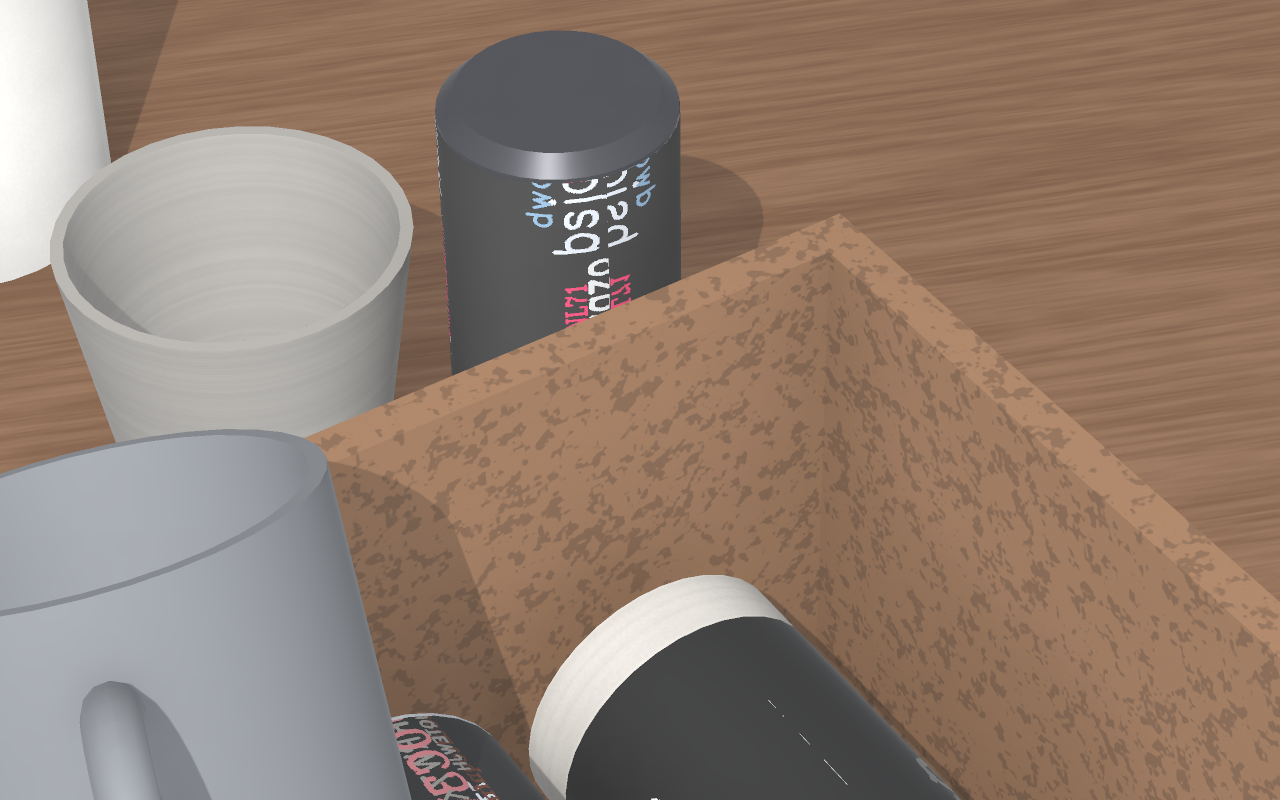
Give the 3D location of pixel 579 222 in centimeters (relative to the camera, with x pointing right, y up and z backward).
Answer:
(-1.3, 3.8, -70.1)

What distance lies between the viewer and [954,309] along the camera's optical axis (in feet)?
2.829

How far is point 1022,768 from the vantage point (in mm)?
701

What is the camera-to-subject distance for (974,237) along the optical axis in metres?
0.885

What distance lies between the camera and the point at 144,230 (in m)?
0.786

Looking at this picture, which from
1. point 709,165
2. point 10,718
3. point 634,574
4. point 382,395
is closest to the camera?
point 10,718

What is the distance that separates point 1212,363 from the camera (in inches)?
33.26

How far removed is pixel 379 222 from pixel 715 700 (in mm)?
167

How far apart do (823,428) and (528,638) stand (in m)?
0.080

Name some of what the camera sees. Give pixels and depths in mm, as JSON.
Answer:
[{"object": "cup", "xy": [235, 276], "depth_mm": 804}]

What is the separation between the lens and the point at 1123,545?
631 millimetres

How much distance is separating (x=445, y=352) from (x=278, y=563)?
32.4 centimetres

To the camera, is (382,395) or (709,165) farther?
(709,165)

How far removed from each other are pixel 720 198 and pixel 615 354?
235mm

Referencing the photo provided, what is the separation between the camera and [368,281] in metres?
0.788

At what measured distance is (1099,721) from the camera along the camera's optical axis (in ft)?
2.182

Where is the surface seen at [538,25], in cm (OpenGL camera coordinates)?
(-3.0, 10.9, -96.2)

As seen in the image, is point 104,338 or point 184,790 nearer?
point 184,790
